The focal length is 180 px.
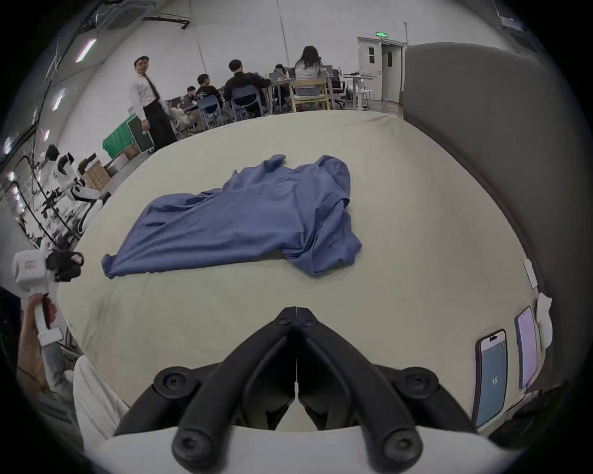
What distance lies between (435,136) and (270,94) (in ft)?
9.685

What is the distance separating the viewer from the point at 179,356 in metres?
0.189

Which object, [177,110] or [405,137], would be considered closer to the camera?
[405,137]

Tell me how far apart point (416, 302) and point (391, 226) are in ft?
0.478

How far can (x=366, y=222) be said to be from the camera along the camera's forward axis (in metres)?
0.310

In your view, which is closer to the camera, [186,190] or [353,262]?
[353,262]

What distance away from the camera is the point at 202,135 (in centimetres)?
103.1

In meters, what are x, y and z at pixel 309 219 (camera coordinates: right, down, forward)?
(0.022, -0.029, 0.290)

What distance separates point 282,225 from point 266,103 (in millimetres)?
3099

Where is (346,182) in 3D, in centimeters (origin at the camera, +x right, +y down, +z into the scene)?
(11.5, -12.5, 38.0)

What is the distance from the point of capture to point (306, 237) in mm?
277

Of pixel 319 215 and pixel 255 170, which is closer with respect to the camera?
pixel 319 215

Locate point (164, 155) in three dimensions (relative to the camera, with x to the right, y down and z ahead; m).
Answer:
(-0.935, -0.583, 0.934)

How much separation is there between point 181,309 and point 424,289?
39.2cm

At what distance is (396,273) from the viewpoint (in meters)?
0.238

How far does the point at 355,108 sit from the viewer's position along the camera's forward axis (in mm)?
2994

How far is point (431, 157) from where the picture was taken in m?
0.455

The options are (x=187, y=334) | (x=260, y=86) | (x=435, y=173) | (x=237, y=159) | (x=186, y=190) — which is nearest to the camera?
(x=187, y=334)

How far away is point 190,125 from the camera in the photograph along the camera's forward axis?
2945 mm

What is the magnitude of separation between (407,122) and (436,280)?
100.9 cm

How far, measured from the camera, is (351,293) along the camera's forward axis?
0.231m

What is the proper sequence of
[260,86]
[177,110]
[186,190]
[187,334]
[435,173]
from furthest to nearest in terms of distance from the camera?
[177,110], [260,86], [186,190], [435,173], [187,334]

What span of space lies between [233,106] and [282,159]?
108.22 inches
